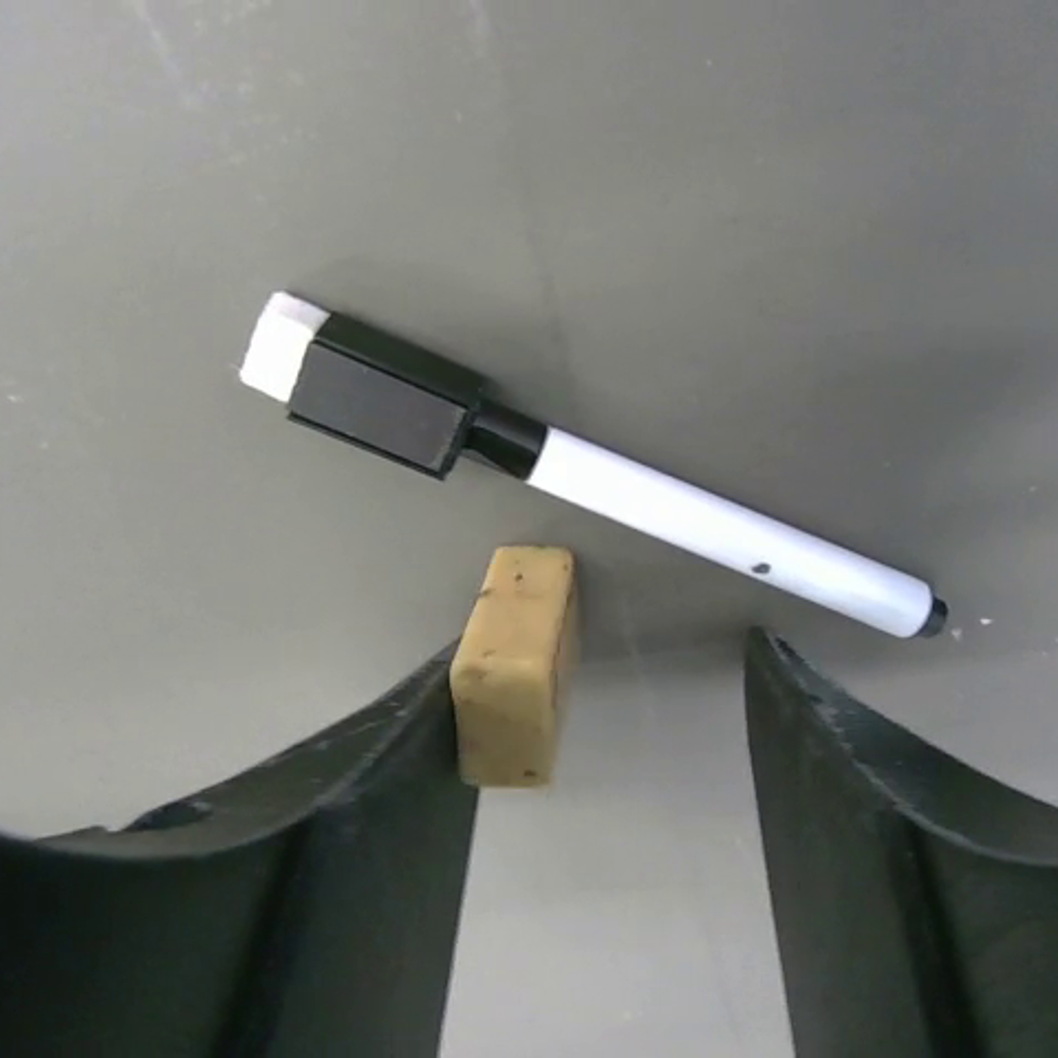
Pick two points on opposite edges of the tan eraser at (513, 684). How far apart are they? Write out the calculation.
True span ~ 3.6 cm
Endpoints: (513, 547), (513, 785)
Span in the image = 785 - 547 = 238 px
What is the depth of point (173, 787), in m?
0.166
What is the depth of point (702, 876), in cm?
18.2
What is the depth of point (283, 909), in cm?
6.0
